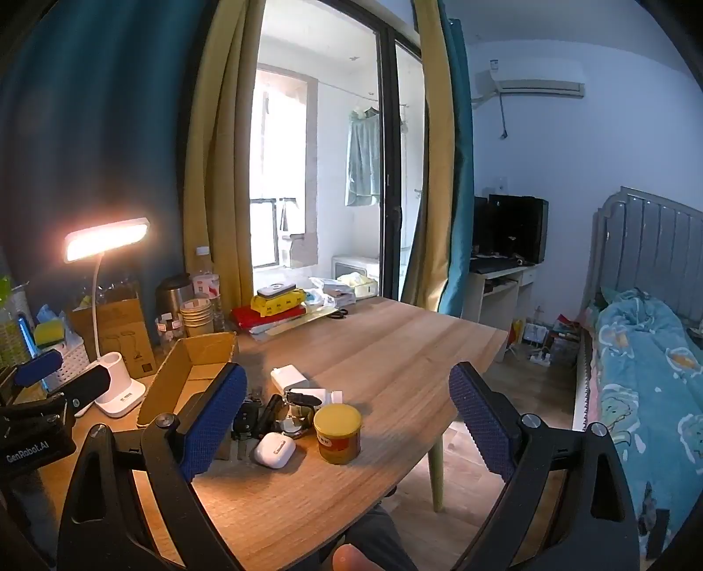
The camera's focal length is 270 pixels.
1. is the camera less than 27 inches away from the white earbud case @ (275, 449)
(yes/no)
yes
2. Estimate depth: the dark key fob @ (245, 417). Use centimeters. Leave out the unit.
34
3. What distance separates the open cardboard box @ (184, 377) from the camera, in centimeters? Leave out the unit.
42
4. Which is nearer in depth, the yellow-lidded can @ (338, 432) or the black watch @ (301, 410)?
yellow-lidded can
